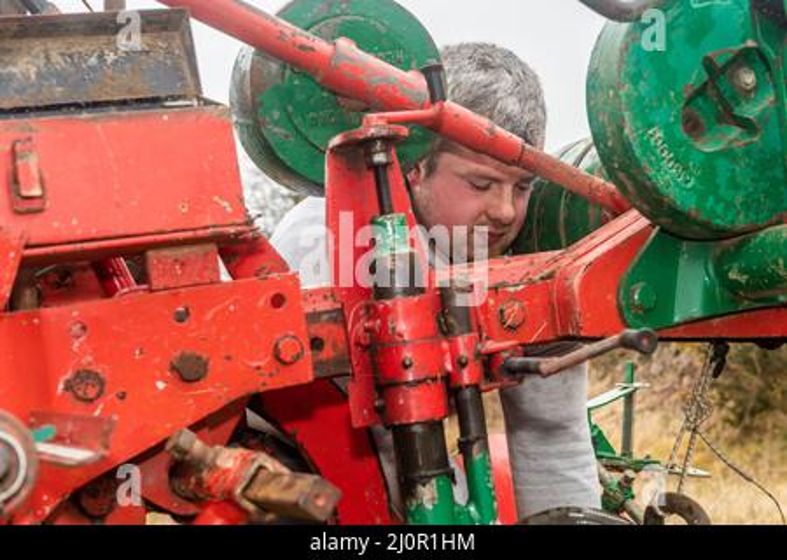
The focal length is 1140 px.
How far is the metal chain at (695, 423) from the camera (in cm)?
250.8
